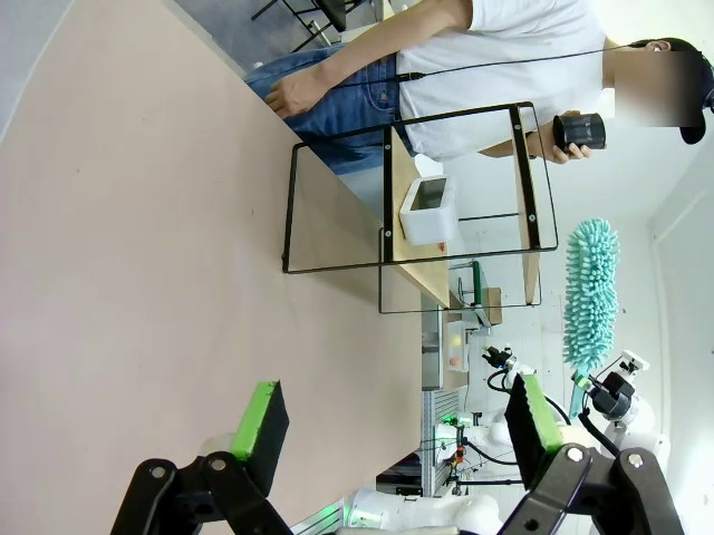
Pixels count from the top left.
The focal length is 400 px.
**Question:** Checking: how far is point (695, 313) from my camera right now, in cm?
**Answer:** 228.6 centimeters

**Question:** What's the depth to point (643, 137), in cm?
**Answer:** 205.8 centimeters

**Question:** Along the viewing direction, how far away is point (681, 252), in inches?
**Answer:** 99.1 inches

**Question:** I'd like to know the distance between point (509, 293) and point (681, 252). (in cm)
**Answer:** 156.6 centimeters

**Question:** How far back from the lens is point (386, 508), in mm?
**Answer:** 944 millimeters

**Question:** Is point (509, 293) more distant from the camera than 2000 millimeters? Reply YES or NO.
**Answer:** YES

